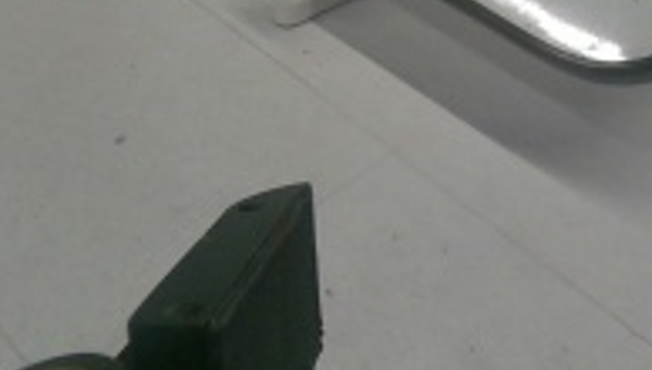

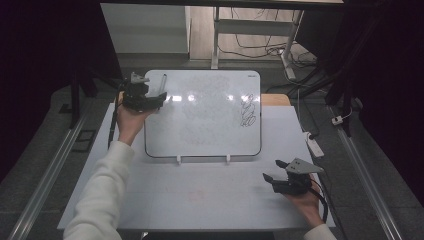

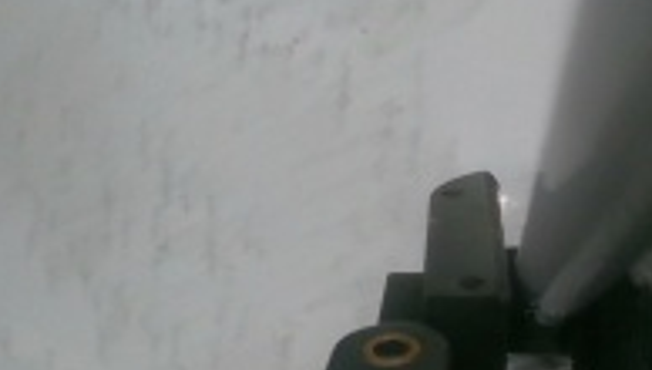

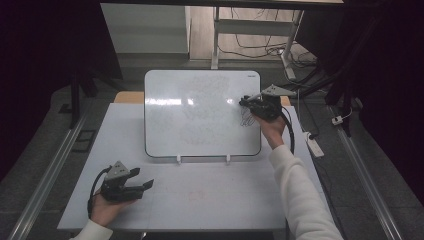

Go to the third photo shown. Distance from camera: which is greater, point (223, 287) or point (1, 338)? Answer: Point (1, 338) is further away.
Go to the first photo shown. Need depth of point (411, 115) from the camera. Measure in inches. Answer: Point (411, 115) sits about 7.8 inches away.
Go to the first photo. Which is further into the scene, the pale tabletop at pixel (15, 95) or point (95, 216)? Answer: The pale tabletop at pixel (15, 95) is farther.
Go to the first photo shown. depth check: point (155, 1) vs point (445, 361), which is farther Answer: It's point (155, 1).
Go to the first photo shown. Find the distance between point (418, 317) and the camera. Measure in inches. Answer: About 6.1 inches from the camera.
